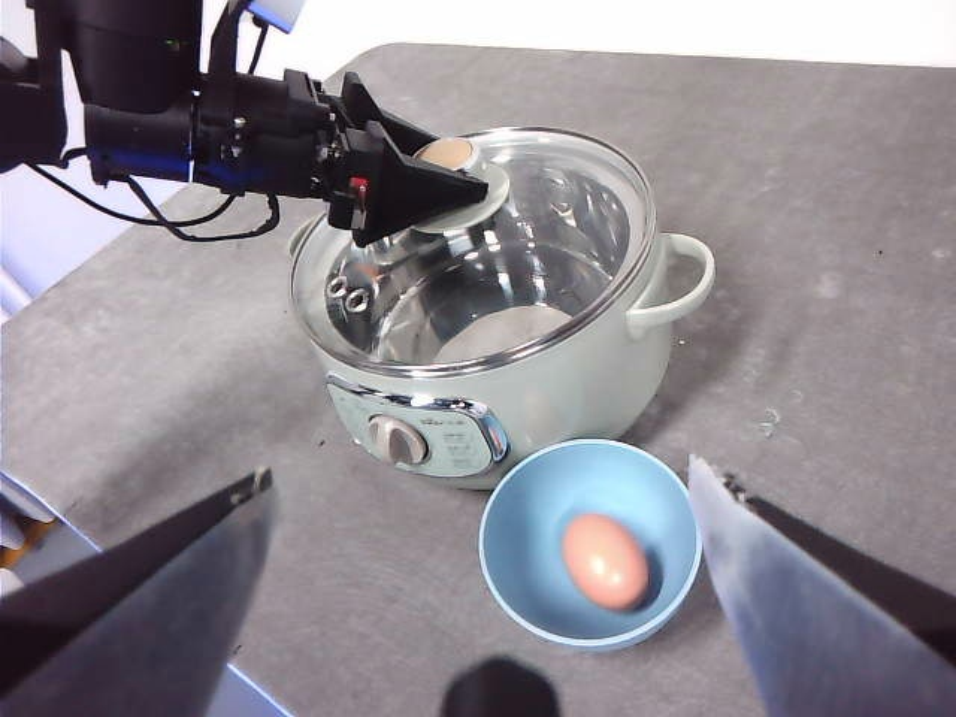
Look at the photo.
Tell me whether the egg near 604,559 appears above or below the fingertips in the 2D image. below
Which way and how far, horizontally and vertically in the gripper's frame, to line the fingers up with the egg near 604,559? right 6.3cm; down 16.4cm
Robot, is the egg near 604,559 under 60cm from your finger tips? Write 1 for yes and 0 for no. 1
